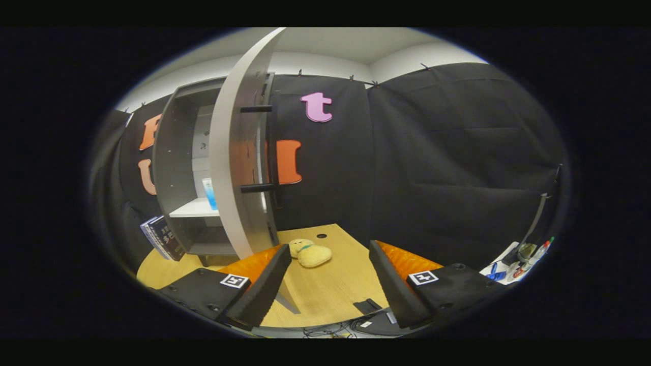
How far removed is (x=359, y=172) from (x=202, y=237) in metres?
1.080

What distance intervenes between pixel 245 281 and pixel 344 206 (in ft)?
3.619

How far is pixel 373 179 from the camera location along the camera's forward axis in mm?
1203

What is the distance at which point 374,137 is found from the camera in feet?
3.850

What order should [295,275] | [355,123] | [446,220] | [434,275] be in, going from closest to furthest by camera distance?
[434,275] → [295,275] → [446,220] → [355,123]

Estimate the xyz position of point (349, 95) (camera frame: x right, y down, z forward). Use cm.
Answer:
(15.5, -82.1, 106.6)

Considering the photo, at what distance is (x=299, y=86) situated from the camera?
0.954 metres

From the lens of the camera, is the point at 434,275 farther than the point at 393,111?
No

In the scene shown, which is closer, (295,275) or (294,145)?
(295,275)

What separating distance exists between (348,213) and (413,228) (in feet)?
1.586

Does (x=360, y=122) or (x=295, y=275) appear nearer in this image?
(x=295, y=275)

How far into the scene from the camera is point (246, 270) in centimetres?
9.2

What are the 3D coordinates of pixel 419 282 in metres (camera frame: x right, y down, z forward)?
(0.050, 0.059, 0.068)

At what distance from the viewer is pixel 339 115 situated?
41.99 inches

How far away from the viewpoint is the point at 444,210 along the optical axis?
815mm

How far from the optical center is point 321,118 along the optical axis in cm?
102.6

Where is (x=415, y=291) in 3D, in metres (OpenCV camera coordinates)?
(0.047, 0.063, 0.064)

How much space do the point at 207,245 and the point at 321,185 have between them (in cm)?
79.2

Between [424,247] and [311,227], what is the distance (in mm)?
800

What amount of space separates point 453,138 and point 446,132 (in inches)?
2.45

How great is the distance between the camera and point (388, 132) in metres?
1.072

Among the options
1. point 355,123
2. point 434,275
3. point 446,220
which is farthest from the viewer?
point 355,123

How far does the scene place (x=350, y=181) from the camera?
114.9 cm
